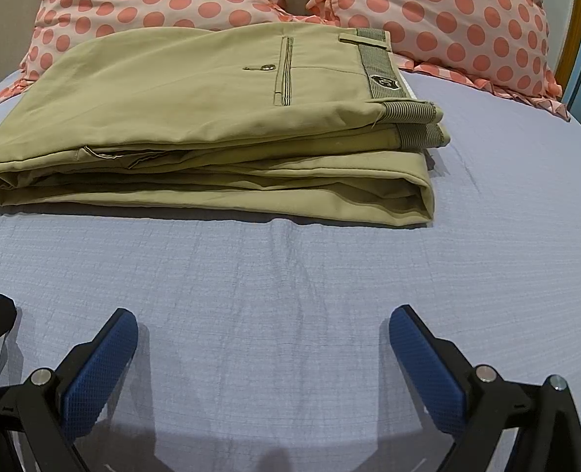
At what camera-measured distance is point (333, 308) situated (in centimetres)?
11.5

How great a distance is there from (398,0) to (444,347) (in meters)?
0.374

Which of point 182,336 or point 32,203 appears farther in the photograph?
point 32,203

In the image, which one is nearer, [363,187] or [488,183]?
[363,187]

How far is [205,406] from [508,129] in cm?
33.6

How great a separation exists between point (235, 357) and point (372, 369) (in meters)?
0.050

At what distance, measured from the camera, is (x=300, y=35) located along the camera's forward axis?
0.796ft

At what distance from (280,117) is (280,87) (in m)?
0.057

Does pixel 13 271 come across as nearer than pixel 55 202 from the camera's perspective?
Yes

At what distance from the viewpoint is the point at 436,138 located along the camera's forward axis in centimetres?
15.7

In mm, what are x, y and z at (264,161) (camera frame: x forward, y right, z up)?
(146, -12, 37)

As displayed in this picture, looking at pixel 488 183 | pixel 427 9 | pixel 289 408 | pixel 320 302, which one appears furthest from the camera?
pixel 427 9

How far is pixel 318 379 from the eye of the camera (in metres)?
0.097

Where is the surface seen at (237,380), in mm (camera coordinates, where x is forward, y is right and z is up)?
(95, -17, -50)

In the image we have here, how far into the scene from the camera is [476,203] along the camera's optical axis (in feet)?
0.523

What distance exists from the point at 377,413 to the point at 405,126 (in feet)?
0.455

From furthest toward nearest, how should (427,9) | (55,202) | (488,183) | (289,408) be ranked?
(427,9)
(488,183)
(55,202)
(289,408)

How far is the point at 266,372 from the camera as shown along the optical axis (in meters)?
0.098

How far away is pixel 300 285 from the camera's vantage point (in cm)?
12.0

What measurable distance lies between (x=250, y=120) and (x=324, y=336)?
99mm

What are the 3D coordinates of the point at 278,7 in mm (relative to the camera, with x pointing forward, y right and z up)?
(362, -10, 347)

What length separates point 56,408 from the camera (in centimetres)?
4.9

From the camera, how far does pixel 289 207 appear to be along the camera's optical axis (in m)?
0.143
